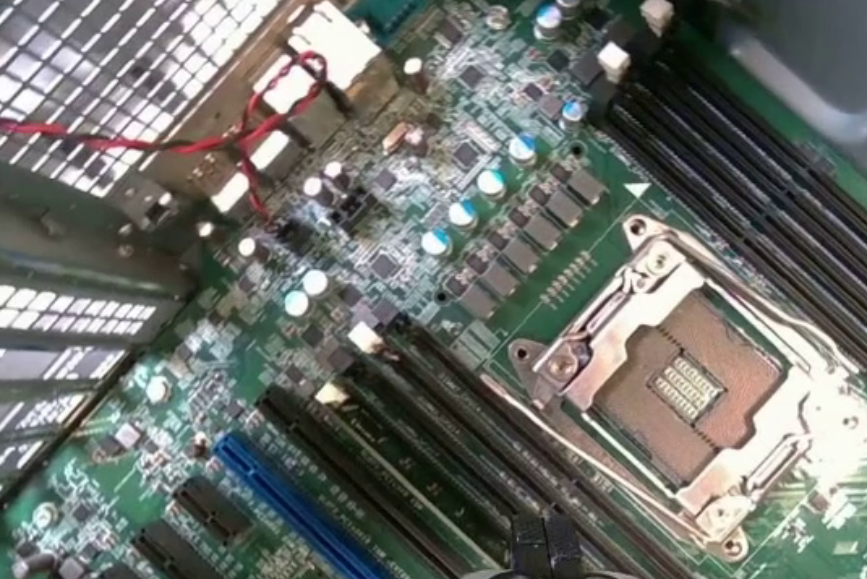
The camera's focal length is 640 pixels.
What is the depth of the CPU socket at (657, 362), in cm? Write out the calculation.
Physical span ≈ 8.1 cm
Edge pixels: (591, 301), (780, 475)
Span in pixels = √((780 - 591)² + (475 - 301)²) = 257 px
Distance from the camera = focal length · physical span / span in pixels = 640 · 8.1 / 257 = 20.2 cm
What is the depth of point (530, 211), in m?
0.211
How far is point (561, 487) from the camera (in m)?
0.209
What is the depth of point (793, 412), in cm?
20.3
